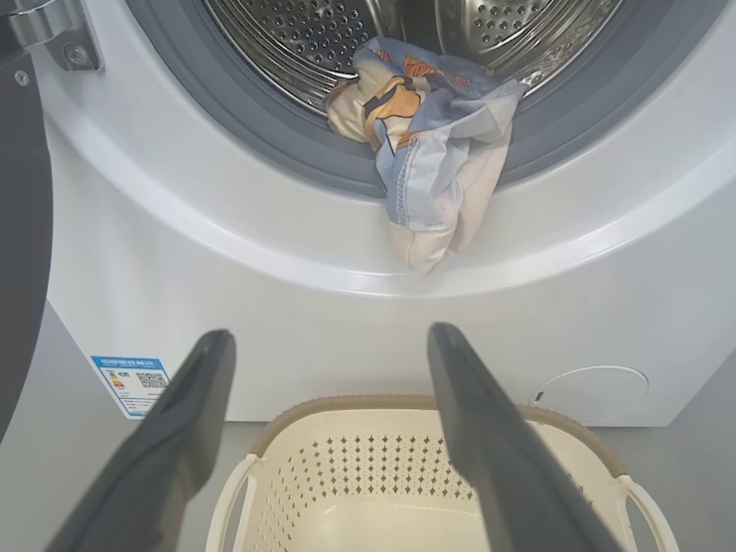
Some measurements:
How far away from the viewer does the spot at column 338, row 231 sit?
Answer: 36.2 centimetres
Between the spot at column 95, row 7 and the spot at column 566, row 423, which is nearer the lens?
Answer: The spot at column 95, row 7
Is the spot at column 317, row 172 farther from the camera than the spot at column 185, row 339, or is it the other way around?
Answer: The spot at column 185, row 339
camera to the spot at column 414, row 469 distance pls
Answer: 46.5 centimetres
Quick one: depth of the spot at column 80, row 40?
Answer: 25.6 centimetres
Can you estimate how far the spot at column 566, row 423 is from the spot at column 95, row 7?
Answer: 42.6 centimetres
In three-dimensional space, how far apart are the spot at column 80, row 40 and the spot at column 414, row 469?
Answer: 42.5 centimetres
